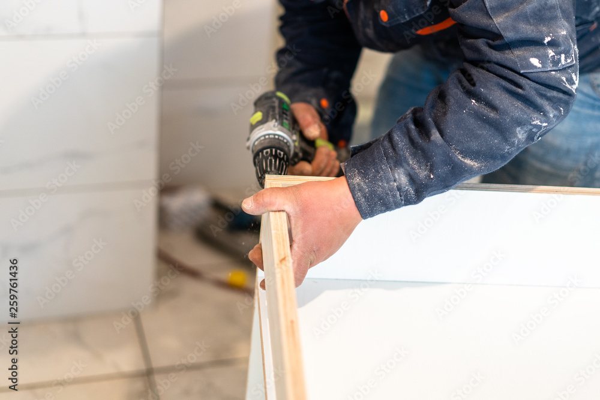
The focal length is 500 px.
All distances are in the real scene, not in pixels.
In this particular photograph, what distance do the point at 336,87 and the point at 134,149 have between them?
1.70 feet

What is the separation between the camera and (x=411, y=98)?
3.67 feet

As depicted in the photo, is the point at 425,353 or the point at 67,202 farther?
the point at 67,202

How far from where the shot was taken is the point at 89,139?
116cm

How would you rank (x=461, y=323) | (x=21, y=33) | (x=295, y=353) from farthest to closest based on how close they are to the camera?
(x=21, y=33), (x=461, y=323), (x=295, y=353)

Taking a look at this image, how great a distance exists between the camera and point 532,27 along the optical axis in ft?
1.81

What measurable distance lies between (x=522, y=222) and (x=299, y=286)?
13.4 inches

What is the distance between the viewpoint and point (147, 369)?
1280 mm

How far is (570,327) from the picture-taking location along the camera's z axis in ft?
2.38

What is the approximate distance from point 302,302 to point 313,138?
12.2 inches

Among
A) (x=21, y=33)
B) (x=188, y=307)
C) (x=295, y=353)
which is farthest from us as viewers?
(x=188, y=307)

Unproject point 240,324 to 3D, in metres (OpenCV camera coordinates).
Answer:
(-0.17, 0.35, 1.42)

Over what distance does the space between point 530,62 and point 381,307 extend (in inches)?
14.7

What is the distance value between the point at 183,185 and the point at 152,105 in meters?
0.65

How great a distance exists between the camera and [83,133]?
45.3 inches

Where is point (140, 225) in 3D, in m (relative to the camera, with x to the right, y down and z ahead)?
(-0.42, 0.07, 1.31)

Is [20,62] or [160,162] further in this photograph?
[160,162]

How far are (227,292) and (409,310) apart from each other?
0.88 meters

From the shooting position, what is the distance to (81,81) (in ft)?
3.59

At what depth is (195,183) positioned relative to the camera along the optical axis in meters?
1.81

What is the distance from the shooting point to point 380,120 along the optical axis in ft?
4.00

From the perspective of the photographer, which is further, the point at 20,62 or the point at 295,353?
the point at 20,62

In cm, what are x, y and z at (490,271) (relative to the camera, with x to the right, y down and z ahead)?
(29, 11, 77)
